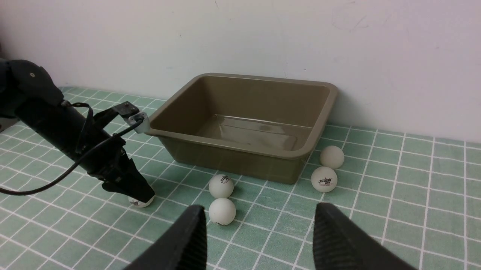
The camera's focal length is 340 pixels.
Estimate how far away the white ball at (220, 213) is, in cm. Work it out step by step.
Actual size ≈ 3.9 cm
Edge pixels: (216, 223), (228, 199)
Size in pixels = sqrt((228 - 216)^2 + (223 - 199)^2) = 27 px
Distance = focal length * actual size / size in pixels = 340 * 3.9 / 27 = 49.1 cm
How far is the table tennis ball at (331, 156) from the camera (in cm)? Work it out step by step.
Actual size ≈ 3.9 cm
Edge pixels: (321, 152), (343, 161)
Size in pixels = sqrt((343 - 321)^2 + (161 - 152)^2) = 24 px
Distance = focal length * actual size / size in pixels = 340 * 3.9 / 24 = 55.2 cm
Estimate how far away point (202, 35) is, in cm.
69.7
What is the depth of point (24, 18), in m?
0.920
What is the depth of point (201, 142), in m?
0.536
